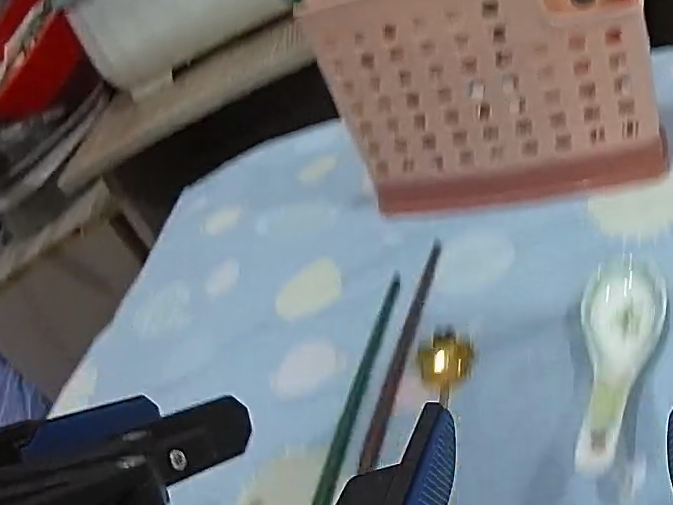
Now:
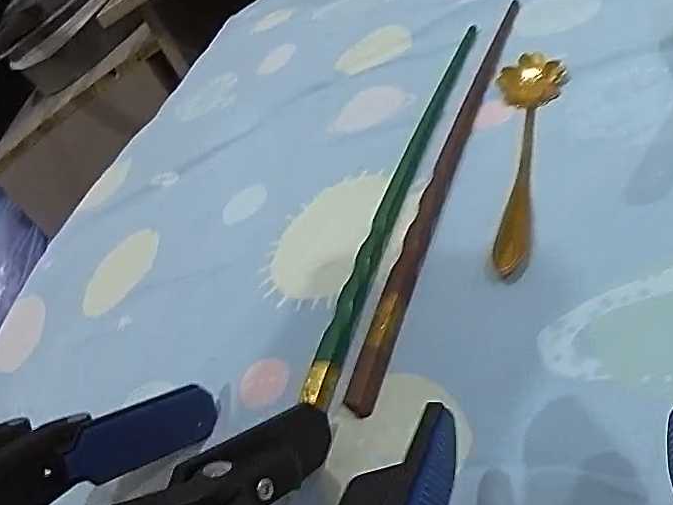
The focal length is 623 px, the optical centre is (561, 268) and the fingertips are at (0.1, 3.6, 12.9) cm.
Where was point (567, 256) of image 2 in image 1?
out of view
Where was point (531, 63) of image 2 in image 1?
[443, 346]
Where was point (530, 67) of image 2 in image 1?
[442, 351]
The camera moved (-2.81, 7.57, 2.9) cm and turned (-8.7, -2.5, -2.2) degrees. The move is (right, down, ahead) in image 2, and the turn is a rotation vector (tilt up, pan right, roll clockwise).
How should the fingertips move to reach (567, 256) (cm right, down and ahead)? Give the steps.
In image 1: out of view, so can't triangulate
Depth ~ 19.0 cm
Right of the camera = (x - centre x) * depth / focal length = (567 - 561) * 19.0 / 623 = 0.2 cm
Down from the camera = (y - centre y) * depth / focal length = (256 - 268) * 19.0 / 623 = -0.4 cm
From the fingertips = (right, down, depth) - fingertips = (0.2, -0.4, 19.0) - (0.1, 3.6, 12.9) = (0.1, -4.0, 6.1) cm
Would closing now pinch that exact spot? no
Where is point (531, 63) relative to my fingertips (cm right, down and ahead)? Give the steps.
In image 1: (443, 346)
Lens distortion: small
Corrected for the turn = (443, 346) rotated by (8.7, 2.5, 2.2) degrees = (471, 247)
Shift in y = 247 - 63 = 184 px
Pixels from centre = 247 - 268 = -21 px
Depth = (focal length * move down - pixels from centre * move ahead) / shift = (623 * 7.57 - (-21) * 2.9) / 184 = (4716.11 - (-60.9)) / 184 = 4777.01 / 184 = 26.0 cm
Right of the camera ~ -1.3 cm
Down from the camera ~ -8.9 cm
From the fingertips = (right, down, depth) - fingertips = (-1.3, -8.9, 26.0) - (0.1, 3.6, 12.9) = (-1.4, -12.5, 13.1) cm
Would closing now pinch that exact spot? no
